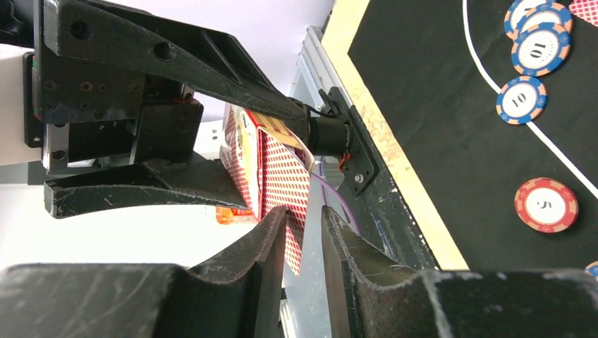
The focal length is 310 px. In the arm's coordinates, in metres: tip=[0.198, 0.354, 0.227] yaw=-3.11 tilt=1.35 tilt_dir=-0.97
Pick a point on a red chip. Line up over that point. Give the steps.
Red chip: pixel (546, 208)
Spot straight below the gripper: (300, 227)
Offset right in the picture ~ -0.002 m
Offset up in the picture ~ 0.012 m
Picture right, in the arm's axes = (cos(yaw), sin(yaw)) = (cos(-3.11), sin(-3.11)) = (-1.000, -0.032)
Picture up, in the arm's axes = (-sin(yaw), cos(yaw)) = (0.032, -1.000)
Move = offset right * picture right + offset up * picture up = -0.002 * (-1.000, -0.032) + 0.012 * (0.032, -1.000) = (0.002, -0.012) m
New position = tip + move = (0.198, 0.354) + (0.002, -0.012) = (0.200, 0.342) m
Distance to move = sqrt(0.002**2 + (-0.012)**2) = 0.012 m
Lined up already (within 0.02 m)? 0.012 < 0.02, so yes
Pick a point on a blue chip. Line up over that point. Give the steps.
Blue chip: pixel (541, 49)
Spot straight below the gripper: (300, 227)
Offset right in the picture ~ 0.009 m
Offset up in the picture ~ 0.135 m
Picture right, in the arm's axes = (cos(yaw), sin(yaw)) = (cos(-3.11), sin(-3.11)) = (-1.000, -0.032)
Picture up, in the arm's axes = (-sin(yaw), cos(yaw)) = (0.032, -1.000)
Move = offset right * picture right + offset up * picture up = 0.009 * (-1.000, -0.032) + 0.135 * (0.032, -1.000) = (-0.005, -0.135) m
New position = tip + move = (0.198, 0.354) + (-0.005, -0.135) = (0.193, 0.219) m
Distance to move = sqrt((-0.005)**2 + (-0.135)**2) = 0.135 m
Lined up already (within 0.02 m)? 0.135 >= 0.02, so no
